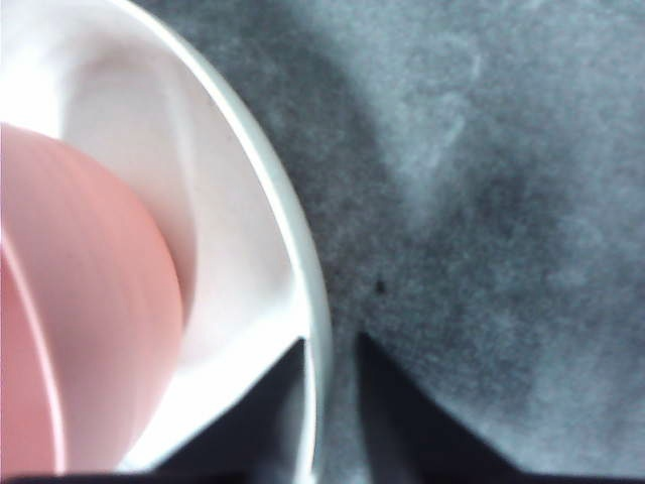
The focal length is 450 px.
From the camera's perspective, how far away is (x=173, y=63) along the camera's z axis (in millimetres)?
133

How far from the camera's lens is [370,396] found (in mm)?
97

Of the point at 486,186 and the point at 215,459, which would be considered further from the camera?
the point at 486,186

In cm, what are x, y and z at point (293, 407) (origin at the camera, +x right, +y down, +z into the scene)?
(-0.8, 3.5, 9.5)

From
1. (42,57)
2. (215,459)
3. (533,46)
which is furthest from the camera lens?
(42,57)

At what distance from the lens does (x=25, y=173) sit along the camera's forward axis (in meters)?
0.103

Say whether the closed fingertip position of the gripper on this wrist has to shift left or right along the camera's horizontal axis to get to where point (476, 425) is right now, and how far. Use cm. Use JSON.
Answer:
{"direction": "right", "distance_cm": 3.5}

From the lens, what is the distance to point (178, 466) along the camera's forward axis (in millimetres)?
68

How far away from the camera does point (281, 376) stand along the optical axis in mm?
96

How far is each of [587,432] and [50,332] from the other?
0.116 meters

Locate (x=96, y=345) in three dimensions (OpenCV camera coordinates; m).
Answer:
(-0.052, 0.023, 0.102)

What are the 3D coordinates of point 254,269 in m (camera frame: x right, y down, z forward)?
(-0.023, 0.009, 0.136)

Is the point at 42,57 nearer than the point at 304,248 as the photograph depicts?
No

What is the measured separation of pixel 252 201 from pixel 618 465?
4.29 inches

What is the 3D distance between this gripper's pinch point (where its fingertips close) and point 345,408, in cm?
2.3

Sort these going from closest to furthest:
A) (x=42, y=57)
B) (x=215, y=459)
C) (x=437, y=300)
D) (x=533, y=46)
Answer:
(x=215, y=459)
(x=533, y=46)
(x=437, y=300)
(x=42, y=57)

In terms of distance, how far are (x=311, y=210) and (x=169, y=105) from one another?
0.181 feet

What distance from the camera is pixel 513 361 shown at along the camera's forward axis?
10.6cm

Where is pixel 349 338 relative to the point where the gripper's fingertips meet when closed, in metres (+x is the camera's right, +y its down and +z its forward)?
(0.004, -0.002, 0.006)

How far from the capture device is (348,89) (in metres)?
0.115

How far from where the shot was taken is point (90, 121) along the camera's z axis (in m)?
0.156

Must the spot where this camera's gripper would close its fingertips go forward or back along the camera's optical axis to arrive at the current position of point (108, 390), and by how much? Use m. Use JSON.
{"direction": "back", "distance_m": 0.018}

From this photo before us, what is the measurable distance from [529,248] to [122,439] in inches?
4.21

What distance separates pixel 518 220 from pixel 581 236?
1.2 cm

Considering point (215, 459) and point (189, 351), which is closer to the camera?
point (215, 459)

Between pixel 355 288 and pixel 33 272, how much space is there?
0.075 m

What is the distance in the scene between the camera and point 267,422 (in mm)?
79
